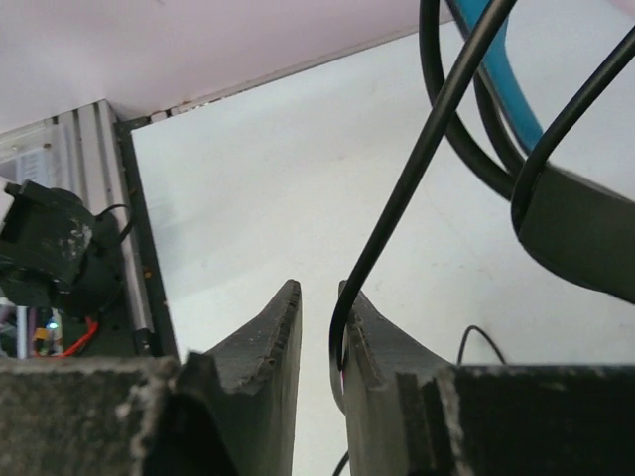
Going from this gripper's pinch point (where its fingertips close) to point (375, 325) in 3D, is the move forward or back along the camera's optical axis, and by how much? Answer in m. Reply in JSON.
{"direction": "back", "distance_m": 0.048}

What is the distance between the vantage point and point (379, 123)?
0.536 meters

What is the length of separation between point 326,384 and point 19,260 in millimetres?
266

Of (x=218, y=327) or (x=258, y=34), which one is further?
(x=258, y=34)

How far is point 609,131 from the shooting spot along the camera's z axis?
0.492 m

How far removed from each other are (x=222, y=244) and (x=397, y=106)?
0.926ft

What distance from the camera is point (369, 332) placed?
9.6 cm

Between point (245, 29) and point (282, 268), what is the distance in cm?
36.9

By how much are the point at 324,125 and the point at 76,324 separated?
361mm

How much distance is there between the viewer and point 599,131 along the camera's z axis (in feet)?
1.619

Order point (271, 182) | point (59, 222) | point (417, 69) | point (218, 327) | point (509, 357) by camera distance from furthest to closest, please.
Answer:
point (417, 69), point (271, 182), point (218, 327), point (509, 357), point (59, 222)

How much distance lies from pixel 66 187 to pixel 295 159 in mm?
287

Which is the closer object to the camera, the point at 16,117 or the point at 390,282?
the point at 390,282

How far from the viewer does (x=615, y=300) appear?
392 mm

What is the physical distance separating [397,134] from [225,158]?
0.215 meters

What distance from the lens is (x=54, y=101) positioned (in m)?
0.592

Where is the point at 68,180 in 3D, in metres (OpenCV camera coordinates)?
(-0.314, -0.072, 0.537)

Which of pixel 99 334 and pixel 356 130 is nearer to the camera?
pixel 99 334

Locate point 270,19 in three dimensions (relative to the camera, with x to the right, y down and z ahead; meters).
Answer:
(-0.067, -0.311, 0.604)

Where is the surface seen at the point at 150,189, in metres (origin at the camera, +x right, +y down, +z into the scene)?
(-0.204, -0.059, 0.521)

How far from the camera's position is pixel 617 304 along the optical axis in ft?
1.283

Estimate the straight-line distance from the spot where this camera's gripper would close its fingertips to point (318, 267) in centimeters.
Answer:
29.5

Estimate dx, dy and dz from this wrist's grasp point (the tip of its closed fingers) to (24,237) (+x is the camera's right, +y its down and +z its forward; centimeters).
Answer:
(-22.4, -1.9, 17.6)

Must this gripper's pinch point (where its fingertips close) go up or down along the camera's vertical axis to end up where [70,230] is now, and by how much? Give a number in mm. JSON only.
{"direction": "up", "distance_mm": 24}

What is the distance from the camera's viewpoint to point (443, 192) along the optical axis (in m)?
0.473

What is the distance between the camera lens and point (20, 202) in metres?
0.329

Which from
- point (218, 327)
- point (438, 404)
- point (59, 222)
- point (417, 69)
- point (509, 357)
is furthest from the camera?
point (417, 69)
